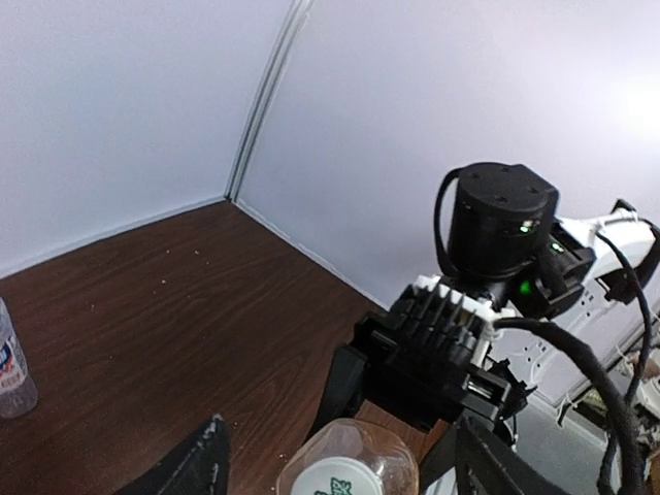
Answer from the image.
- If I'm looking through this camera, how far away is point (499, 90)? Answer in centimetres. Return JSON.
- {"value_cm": 56.0}
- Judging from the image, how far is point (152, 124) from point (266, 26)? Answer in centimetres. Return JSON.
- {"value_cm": 33.3}
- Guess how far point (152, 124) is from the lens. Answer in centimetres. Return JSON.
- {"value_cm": 55.2}
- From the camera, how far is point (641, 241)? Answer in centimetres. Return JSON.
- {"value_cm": 29.9}
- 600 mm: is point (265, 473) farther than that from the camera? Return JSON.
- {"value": false}
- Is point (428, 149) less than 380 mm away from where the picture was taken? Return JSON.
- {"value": false}
